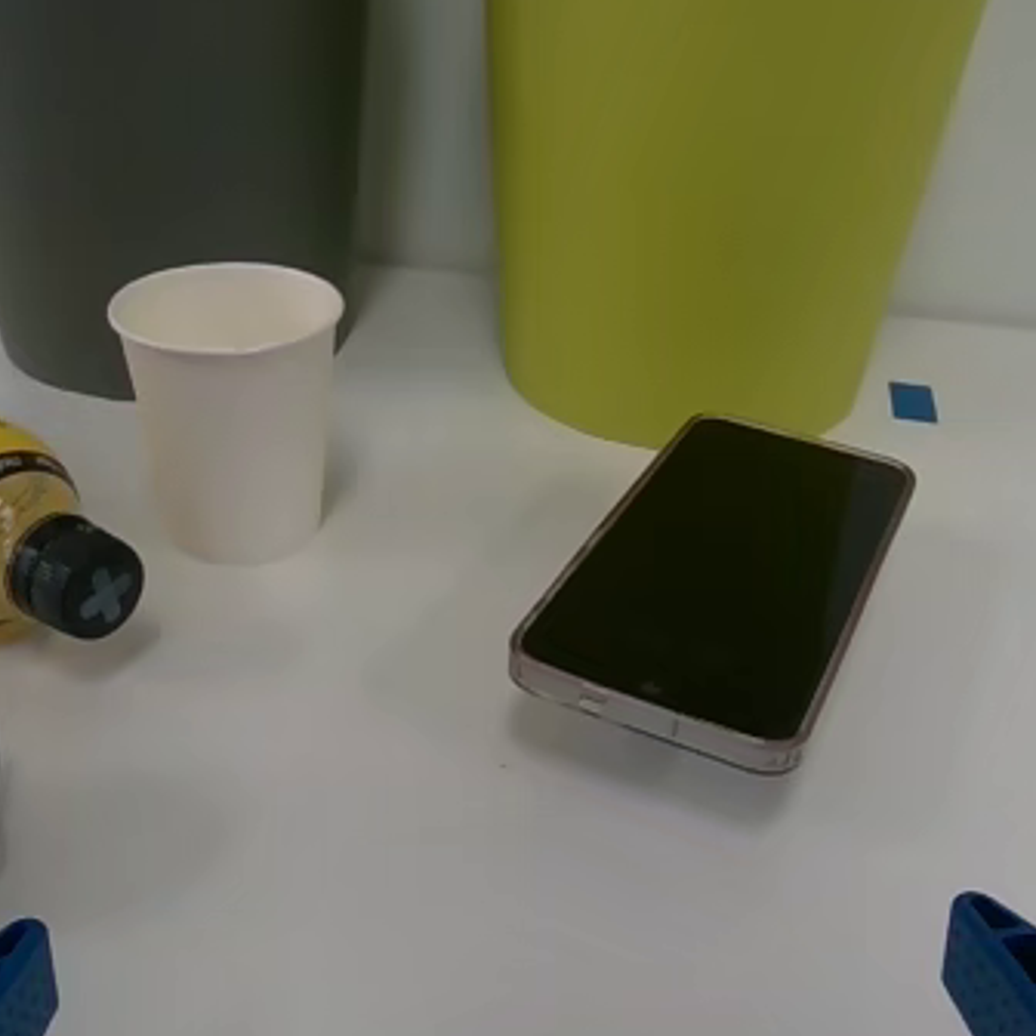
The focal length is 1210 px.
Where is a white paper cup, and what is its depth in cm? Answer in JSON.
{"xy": [232, 405], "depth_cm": 36.3}
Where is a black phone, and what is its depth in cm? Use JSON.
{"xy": [713, 587], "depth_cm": 34.1}
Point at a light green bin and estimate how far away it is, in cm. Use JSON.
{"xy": [741, 81], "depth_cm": 39.5}
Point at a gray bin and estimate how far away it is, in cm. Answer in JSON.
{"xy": [134, 35], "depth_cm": 41.4}
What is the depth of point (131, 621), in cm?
37.9
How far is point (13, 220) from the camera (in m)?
0.466
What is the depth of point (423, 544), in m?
0.424
